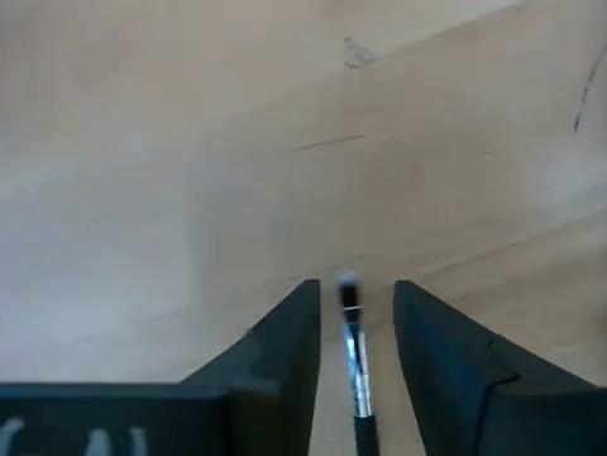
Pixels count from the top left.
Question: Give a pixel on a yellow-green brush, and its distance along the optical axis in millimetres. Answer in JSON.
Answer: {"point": null, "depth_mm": null}

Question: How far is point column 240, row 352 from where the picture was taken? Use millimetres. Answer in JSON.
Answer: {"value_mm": 67}

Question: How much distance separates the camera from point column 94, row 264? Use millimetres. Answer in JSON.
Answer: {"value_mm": 114}

